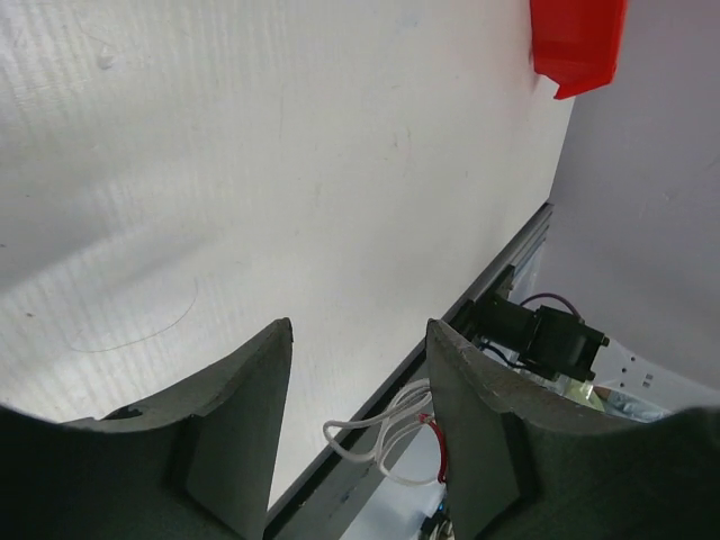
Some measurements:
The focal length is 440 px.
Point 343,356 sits 33cm from the camera.
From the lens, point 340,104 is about 23cm away.
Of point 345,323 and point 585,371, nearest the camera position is point 345,323.
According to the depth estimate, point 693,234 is 70cm from the camera.
